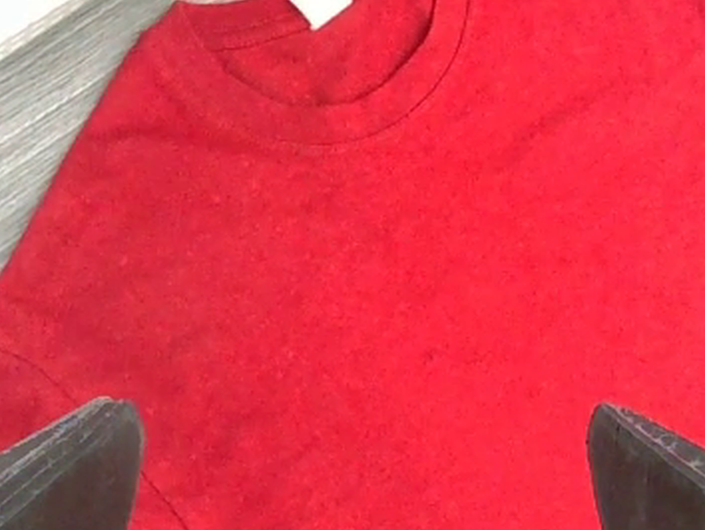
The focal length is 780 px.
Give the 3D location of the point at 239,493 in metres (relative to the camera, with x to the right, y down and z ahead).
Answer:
(-0.050, 0.101, 0.342)

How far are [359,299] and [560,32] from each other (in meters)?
0.191

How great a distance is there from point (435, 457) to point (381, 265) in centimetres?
9.5

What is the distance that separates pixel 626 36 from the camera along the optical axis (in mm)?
445

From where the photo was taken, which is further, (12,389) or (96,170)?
(96,170)

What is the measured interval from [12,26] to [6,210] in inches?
4.27

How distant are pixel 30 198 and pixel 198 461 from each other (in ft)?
0.444

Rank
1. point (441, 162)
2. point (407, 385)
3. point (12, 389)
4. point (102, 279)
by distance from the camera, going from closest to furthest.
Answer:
point (12, 389) < point (102, 279) < point (407, 385) < point (441, 162)

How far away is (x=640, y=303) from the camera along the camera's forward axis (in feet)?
1.359

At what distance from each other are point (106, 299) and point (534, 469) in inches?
8.60

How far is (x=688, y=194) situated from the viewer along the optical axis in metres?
0.436

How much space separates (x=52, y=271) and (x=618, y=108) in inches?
12.01

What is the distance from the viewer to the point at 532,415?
1.264 ft

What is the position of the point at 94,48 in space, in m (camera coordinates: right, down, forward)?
(-0.117, -0.098, 0.367)

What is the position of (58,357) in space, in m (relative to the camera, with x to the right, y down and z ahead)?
(-0.123, 0.039, 0.331)

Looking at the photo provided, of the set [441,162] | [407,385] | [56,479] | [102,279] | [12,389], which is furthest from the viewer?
[441,162]

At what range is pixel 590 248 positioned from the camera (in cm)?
41.3

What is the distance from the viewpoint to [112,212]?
35.1 centimetres

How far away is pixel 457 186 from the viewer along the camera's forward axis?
1.311 feet

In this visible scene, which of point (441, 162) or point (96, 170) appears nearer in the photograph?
point (96, 170)

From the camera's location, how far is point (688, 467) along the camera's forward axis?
0.103 metres

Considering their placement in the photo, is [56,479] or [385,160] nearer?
[56,479]

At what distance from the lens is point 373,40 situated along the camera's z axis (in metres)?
0.402
